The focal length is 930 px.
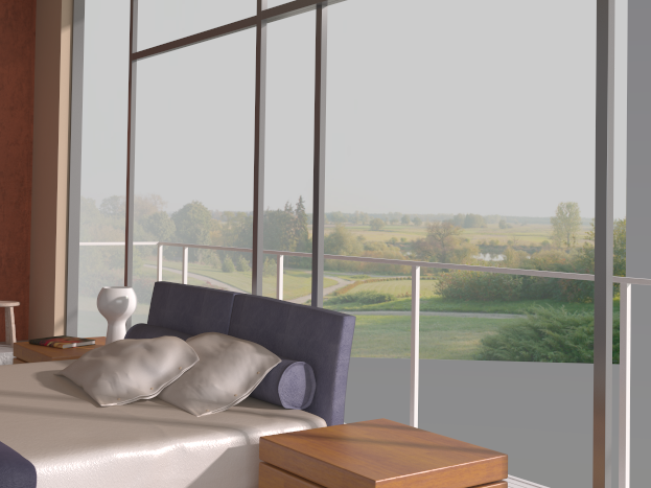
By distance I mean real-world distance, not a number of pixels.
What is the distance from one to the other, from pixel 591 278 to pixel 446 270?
64.7 ft

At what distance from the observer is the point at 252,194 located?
24.0 meters

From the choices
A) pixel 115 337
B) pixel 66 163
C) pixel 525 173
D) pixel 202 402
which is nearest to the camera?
pixel 202 402

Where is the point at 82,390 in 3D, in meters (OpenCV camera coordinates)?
(-1.04, 0.62, 3.97)

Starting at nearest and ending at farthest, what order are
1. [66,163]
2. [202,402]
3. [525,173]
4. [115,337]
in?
[202,402], [115,337], [66,163], [525,173]

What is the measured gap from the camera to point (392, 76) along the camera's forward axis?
77.8 ft

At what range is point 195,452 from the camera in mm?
3204

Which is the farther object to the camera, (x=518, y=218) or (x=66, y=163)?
(x=518, y=218)

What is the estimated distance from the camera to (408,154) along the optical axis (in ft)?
77.9

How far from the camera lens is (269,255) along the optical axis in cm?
2402

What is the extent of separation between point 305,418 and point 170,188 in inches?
828

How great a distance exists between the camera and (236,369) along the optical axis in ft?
12.2

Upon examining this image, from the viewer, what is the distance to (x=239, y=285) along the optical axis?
24077mm

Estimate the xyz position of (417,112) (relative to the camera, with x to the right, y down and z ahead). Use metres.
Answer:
(2.36, -3.38, 23.71)

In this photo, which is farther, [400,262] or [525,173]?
[525,173]

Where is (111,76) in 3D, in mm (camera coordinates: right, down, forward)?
(-5639, -4397, 24069)

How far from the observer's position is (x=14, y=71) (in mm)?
7387

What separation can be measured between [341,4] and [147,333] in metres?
20.3

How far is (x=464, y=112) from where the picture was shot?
2364cm

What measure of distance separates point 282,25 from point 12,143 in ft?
56.3

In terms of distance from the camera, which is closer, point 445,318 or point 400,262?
point 400,262

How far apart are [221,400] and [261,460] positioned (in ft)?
1.18

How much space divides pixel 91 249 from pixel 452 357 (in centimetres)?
979
